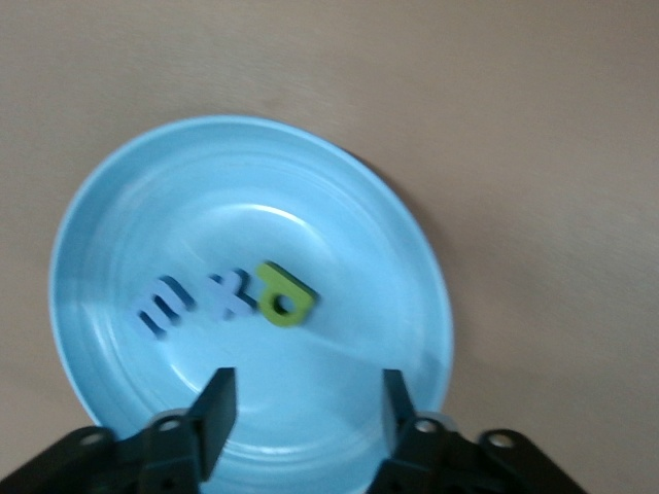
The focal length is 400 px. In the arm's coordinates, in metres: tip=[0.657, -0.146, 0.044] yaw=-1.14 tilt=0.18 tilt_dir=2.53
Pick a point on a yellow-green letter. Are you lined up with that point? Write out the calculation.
Yellow-green letter: at (282, 295)
Spot straight below the gripper: (325, 358)
Gap right in the picture ≈ -0.021 m
Gap up in the picture ≈ 0.033 m
Picture right, in the arm's axes = (cos(yaw), sin(yaw)) = (cos(-1.14), sin(-1.14)) = (0.418, -0.909)
Picture up, in the arm's axes = (-sin(yaw), cos(yaw)) = (0.909, 0.418)
Move = gap right * picture right + gap up * picture up = -0.021 * (0.418, -0.909) + 0.033 * (0.909, 0.418) = (0.021, 0.033) m
Goal = tip + move = (0.657, -0.146) + (0.021, 0.033) = (0.678, -0.113) m
Distance to move = sqrt(0.021^2 + 0.033^2) = 0.039 m
Lined up (within 0.02 m)? 0.039 >= 0.02, so no
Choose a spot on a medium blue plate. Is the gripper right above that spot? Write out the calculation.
Medium blue plate: at (124, 206)
Spot straight below the gripper: (325, 358)
Gap right in the picture ≈ -0.099 m
Gap up in the picture ≈ 0.079 m
Picture right, in the arm's axes = (cos(yaw), sin(yaw)) = (cos(-1.14), sin(-1.14)) = (0.418, -0.909)
Picture up, in the arm's axes = (-sin(yaw), cos(yaw)) = (0.909, 0.418)
Move = gap right * picture right + gap up * picture up = -0.099 * (0.418, -0.909) + 0.079 * (0.909, 0.418) = (0.030, 0.123) m
Goal = tip + move = (0.657, -0.146) + (0.030, 0.123) = (0.687, -0.023) m
Distance to move = sqrt(0.030^2 + 0.123^2) = 0.127 m
Lined up (within 0.02 m)? 0.127 >= 0.02, so no
